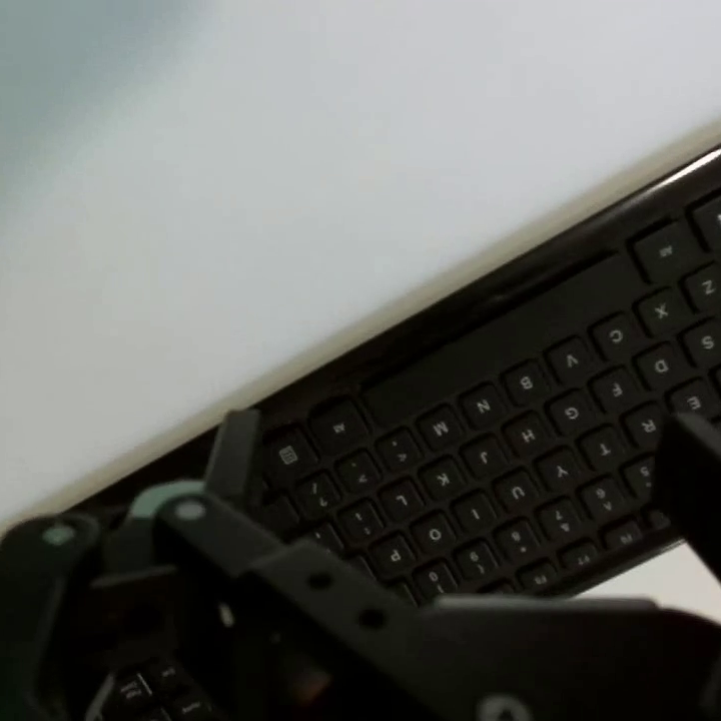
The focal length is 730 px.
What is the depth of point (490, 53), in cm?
26.9
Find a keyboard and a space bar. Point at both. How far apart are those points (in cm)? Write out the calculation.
Keyboard: at (708, 303), depth ≈ 27.5 cm
Space bar: at (553, 316), depth ≈ 27.9 cm
Difference in the image plane ≈ 5.7 cm
Depth difference = 27.9 − 27.5 = 0.4 cm
Total distance = √(difference in the image plane² + depth difference²) = √(5.7² + 0.4²) = 5.7 cm
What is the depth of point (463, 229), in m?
0.285
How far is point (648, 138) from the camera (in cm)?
27.6
